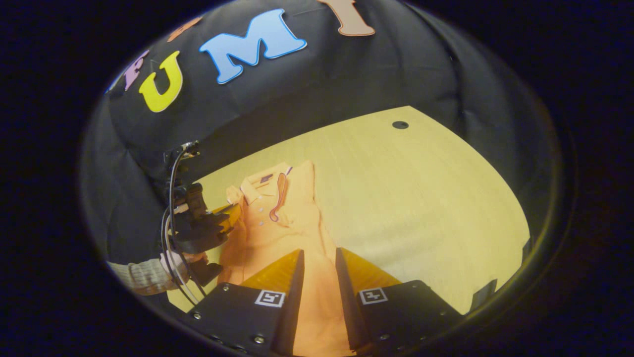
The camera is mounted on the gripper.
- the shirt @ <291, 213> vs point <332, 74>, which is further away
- point <332, 74>
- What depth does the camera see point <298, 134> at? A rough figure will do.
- around 61 cm
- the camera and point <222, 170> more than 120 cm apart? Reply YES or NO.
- NO
